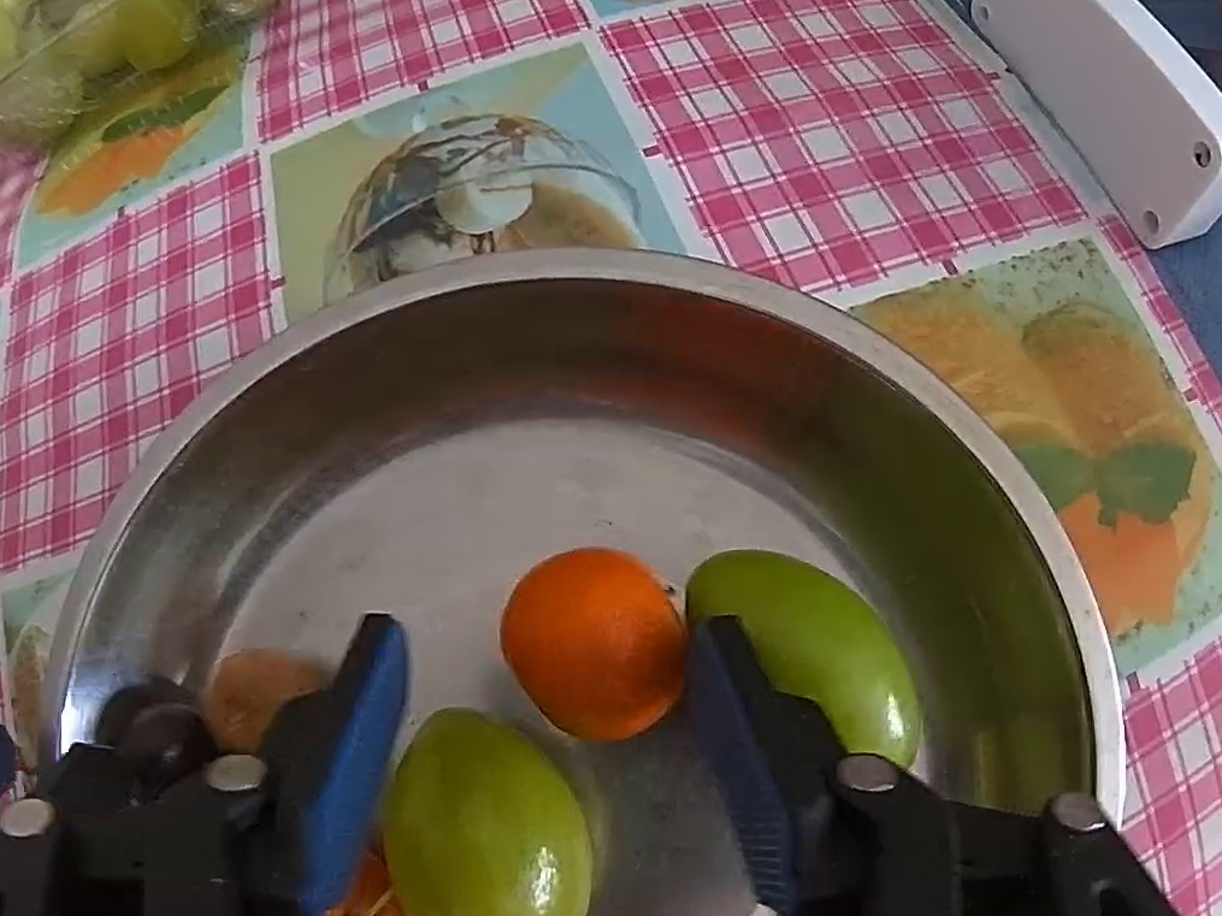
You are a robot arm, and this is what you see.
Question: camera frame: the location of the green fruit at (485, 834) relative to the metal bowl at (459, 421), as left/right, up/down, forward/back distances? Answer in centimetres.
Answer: 1.0 centimetres right, 7.3 centimetres down, 6.0 centimetres back

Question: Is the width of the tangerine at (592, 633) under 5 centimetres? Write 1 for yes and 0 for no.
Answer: 1

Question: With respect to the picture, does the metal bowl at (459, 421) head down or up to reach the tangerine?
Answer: down

